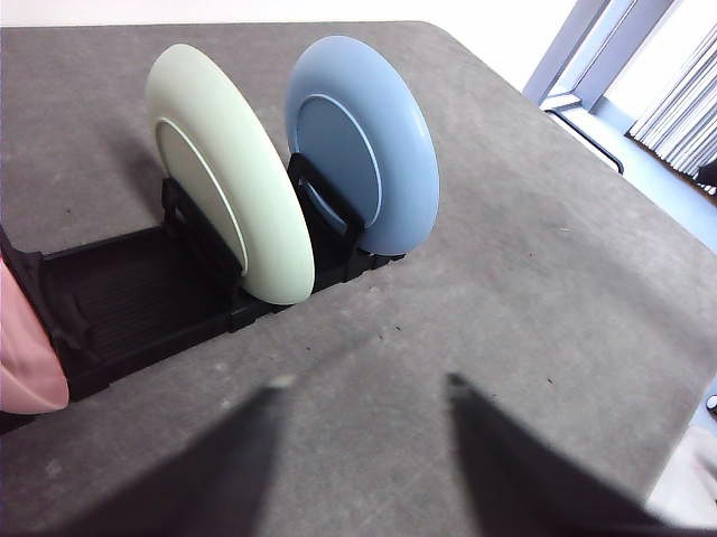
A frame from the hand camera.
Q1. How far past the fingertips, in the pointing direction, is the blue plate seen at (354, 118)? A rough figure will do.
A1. About 29 cm

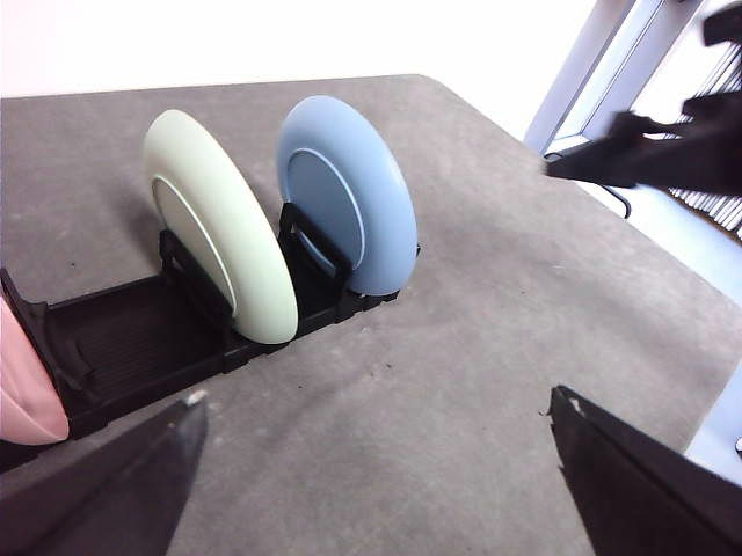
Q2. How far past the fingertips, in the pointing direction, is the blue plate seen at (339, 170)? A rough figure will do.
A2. About 33 cm

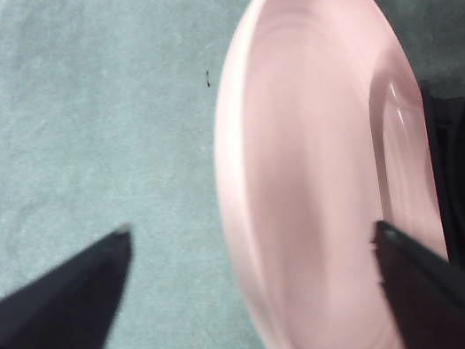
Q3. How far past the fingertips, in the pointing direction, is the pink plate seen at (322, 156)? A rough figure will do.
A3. About 8 cm

